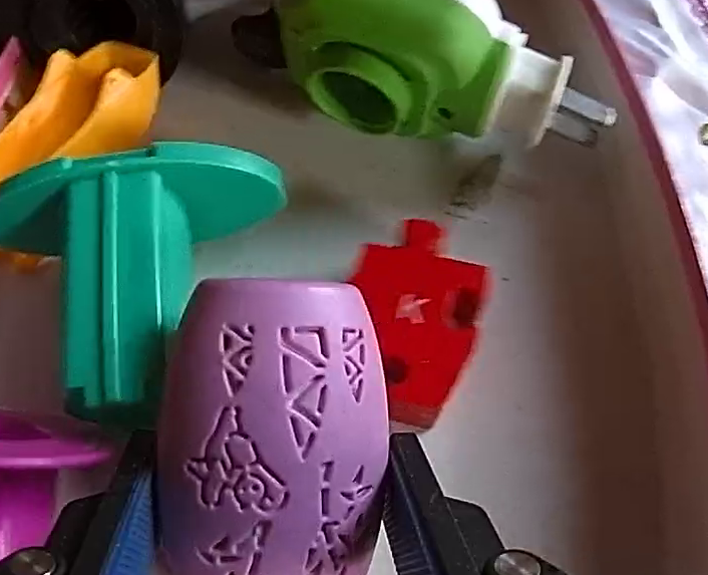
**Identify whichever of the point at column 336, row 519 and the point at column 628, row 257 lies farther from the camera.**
The point at column 628, row 257.

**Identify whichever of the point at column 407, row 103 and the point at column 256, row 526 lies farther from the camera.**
The point at column 407, row 103.

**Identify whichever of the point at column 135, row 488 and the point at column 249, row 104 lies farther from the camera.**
The point at column 249, row 104.

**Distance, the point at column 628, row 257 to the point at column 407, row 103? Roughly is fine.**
7 cm.

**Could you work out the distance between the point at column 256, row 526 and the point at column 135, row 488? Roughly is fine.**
2 cm.

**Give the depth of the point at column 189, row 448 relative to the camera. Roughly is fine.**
10 cm.

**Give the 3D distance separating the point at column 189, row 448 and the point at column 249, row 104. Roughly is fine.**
12 cm.

